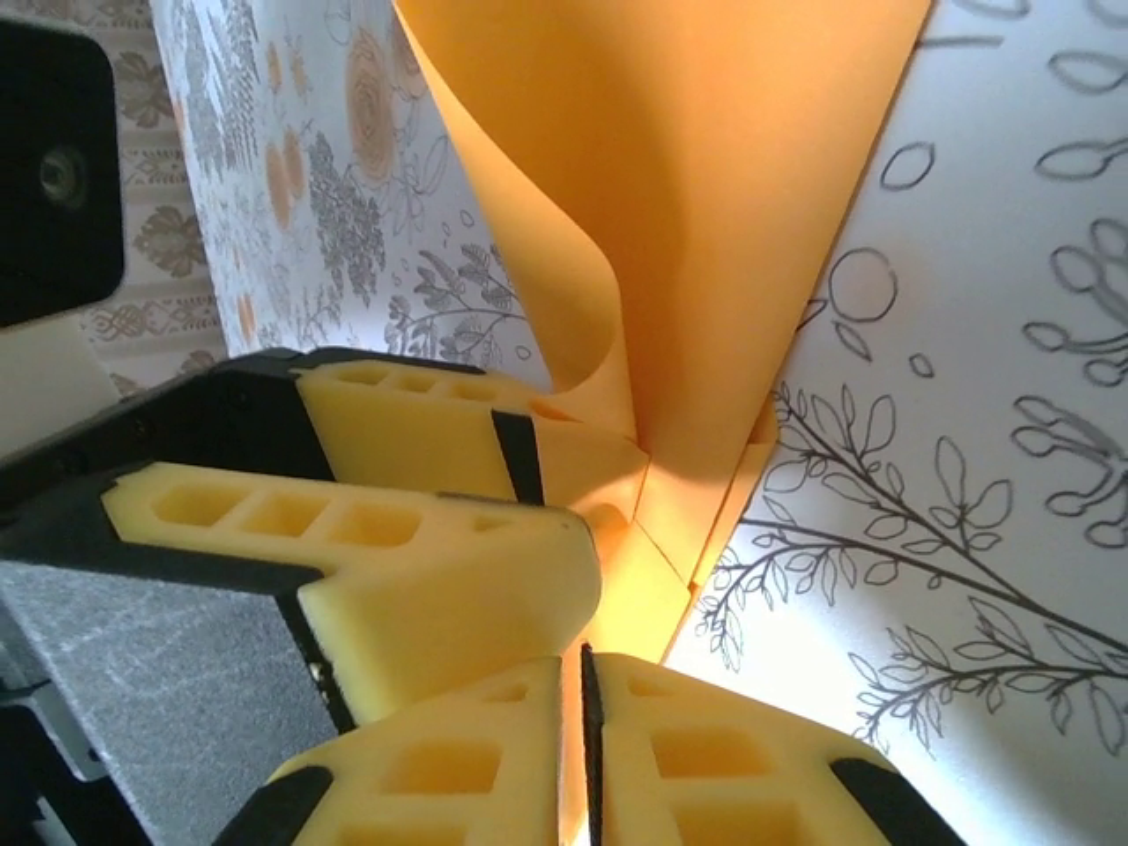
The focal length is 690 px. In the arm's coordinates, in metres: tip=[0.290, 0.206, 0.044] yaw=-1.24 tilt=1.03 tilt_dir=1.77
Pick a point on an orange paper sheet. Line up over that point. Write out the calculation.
Orange paper sheet: pixel (663, 154)
Spot straight below the gripper: (753, 608)
Offset right in the image ≈ -0.016 m
Offset up in the image ≈ 0.069 m
Image right, in the arm's axes = (cos(yaw), sin(yaw)) = (cos(-1.24), sin(-1.24)) = (0.325, -0.946)
Image up, in the arm's axes = (-sin(yaw), cos(yaw)) = (0.946, 0.325)
Move = offset right × image right + offset up × image up = -0.016 × (0.325, -0.946) + 0.069 × (0.946, 0.325) = (0.060, 0.038) m
Goal = tip + move = (0.290, 0.206) + (0.060, 0.038) = (0.350, 0.244) m
Distance to move = √(0.060² + 0.038²) = 0.071 m
Lined up before moving (within 0.02 m)? 0.071 ≥ 0.02, so no
